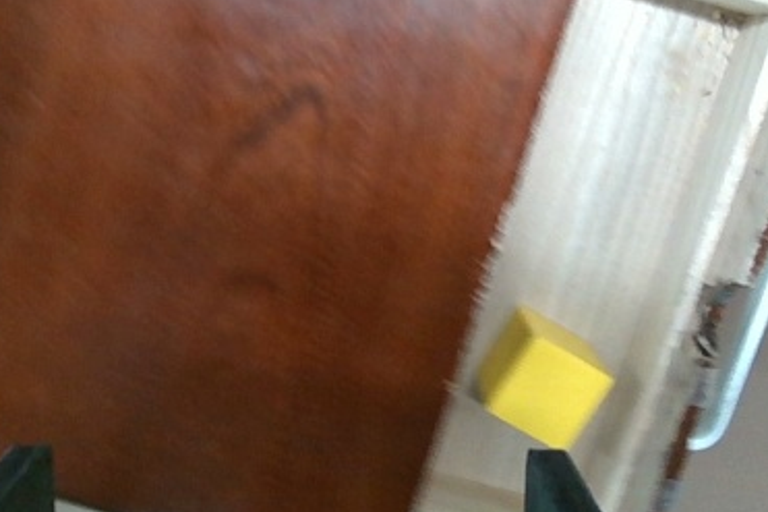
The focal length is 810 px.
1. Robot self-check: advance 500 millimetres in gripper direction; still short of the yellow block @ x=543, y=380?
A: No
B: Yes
A: No
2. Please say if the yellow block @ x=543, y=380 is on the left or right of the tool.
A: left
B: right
B: right
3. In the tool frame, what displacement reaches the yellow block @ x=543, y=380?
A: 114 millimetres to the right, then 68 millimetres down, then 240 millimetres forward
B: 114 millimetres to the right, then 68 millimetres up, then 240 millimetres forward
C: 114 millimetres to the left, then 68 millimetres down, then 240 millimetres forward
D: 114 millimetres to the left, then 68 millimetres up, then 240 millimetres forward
A: 114 millimetres to the right, then 68 millimetres down, then 240 millimetres forward
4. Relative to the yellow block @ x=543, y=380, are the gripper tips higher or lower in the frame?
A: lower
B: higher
A: lower
